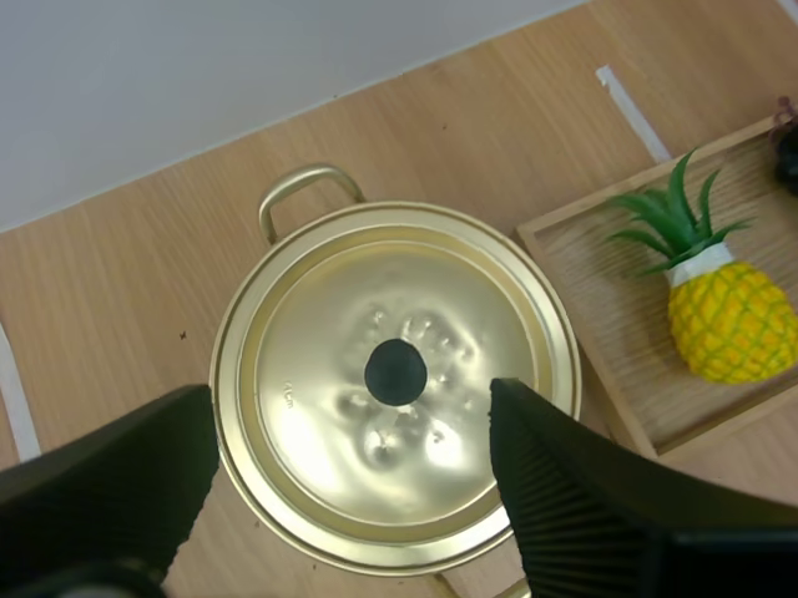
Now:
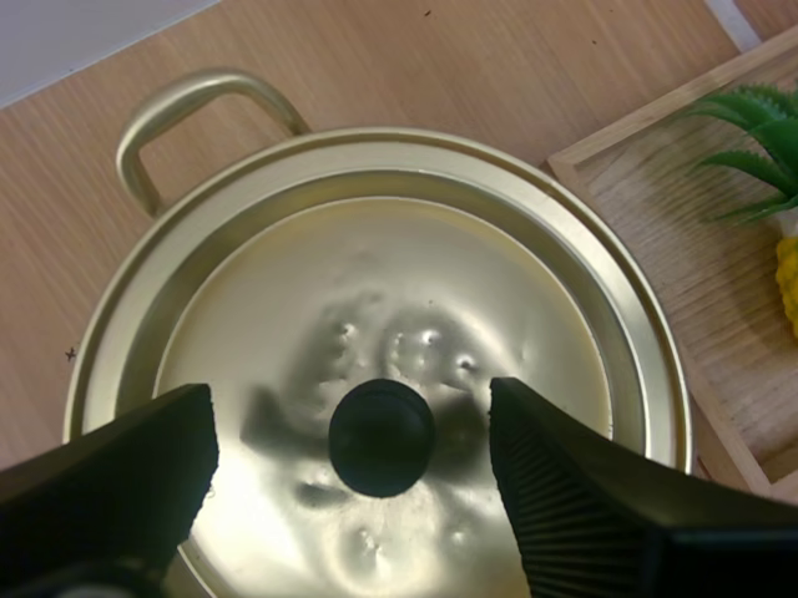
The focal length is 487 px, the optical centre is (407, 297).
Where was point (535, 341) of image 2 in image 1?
[490, 333]
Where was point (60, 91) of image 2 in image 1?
[194, 162]
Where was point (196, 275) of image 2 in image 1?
[293, 279]
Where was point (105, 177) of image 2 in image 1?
[218, 220]
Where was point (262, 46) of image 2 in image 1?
[330, 141]
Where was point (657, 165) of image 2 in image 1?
[594, 237]
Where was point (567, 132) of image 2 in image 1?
[535, 211]
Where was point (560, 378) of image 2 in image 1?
[504, 355]
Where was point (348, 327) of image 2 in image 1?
[380, 313]
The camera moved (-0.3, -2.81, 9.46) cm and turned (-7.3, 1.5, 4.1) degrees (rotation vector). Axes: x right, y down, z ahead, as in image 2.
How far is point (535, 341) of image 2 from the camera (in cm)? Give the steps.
Same point in image 1: (490, 333)
Lens distortion: small
Corrected for the turn = (490, 333) rotated by (7.3, -1.5, -4.1) degrees = (477, 265)
Shift in y = 265 − 341 = -76 px
Pixels from centre = 265 − 297 = -32 px
Depth = (focal length × move down − pixels from centre × move ahead) / shift = (487 × (-2.81) − (-32) × 9.46) / (-76) = (-1368.47 − (-302.72)) / (-76) = -1065.75 / (-76) = 14.0 cm
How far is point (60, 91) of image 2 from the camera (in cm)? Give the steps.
Same point in image 1: (194, 162)
Lens distortion: small
Corrected for the turn = (194, 162) rotated by (7.3, -1.5, -4.1) degrees = (157, 108)
Shift in x = 157 − 60 = 97 px
Pixels from centre = 157 − 407 = -250 px
Depth = (focal length × move right − pixels from centre × move ahead) / shift = (487 × (-0.3) − (-250) × 9.46) / 97 = (-146.1 − (-2365)) / 97 = 2218.9 / 97 = 22.9 cm
